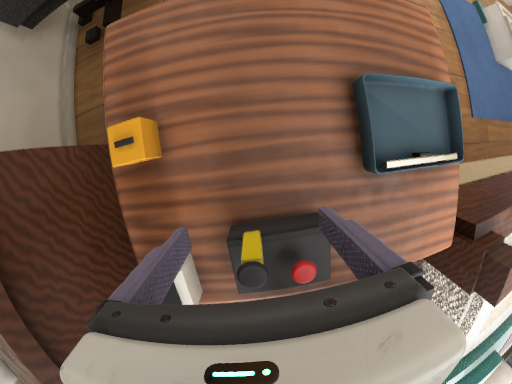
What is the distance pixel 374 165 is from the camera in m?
0.24

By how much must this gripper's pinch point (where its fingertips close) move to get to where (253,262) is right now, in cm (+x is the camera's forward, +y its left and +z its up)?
(-4.3, 0.0, -1.9)

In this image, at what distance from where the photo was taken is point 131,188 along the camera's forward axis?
10.80 inches

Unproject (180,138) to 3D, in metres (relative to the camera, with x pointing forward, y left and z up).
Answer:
(0.262, 0.098, 0.069)

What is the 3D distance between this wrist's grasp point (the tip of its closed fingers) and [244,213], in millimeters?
80

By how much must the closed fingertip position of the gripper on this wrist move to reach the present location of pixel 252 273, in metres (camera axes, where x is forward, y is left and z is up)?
(-0.043, 0.000, -0.028)

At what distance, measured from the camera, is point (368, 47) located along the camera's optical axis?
0.24 meters

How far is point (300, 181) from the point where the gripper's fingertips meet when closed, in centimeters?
10.5

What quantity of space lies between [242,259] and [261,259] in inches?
0.63

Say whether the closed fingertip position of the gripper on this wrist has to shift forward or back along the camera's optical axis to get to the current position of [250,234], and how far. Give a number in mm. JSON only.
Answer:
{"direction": "forward", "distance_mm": 21}

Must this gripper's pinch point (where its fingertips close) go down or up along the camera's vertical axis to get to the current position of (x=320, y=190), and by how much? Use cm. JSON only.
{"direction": "up", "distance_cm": 3.8}

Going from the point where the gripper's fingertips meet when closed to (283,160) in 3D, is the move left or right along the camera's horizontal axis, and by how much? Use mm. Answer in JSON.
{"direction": "right", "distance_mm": 37}

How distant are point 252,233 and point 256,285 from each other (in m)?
0.07

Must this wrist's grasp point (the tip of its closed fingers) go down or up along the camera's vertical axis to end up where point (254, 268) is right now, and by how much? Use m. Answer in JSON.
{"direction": "down", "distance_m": 0.024}

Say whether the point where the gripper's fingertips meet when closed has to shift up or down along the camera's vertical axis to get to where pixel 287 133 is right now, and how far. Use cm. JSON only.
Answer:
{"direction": "up", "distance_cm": 11.0}

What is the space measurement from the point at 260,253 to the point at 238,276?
30mm

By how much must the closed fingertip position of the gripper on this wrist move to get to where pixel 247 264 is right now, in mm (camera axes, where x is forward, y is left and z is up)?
(-44, 4, -20)

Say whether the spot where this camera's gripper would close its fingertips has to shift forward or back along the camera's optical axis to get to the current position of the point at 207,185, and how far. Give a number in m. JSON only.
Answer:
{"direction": "forward", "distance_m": 0.070}

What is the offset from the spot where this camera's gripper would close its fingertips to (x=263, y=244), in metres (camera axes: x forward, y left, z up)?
(0.034, -0.011, -0.023)

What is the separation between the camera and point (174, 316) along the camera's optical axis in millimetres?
66
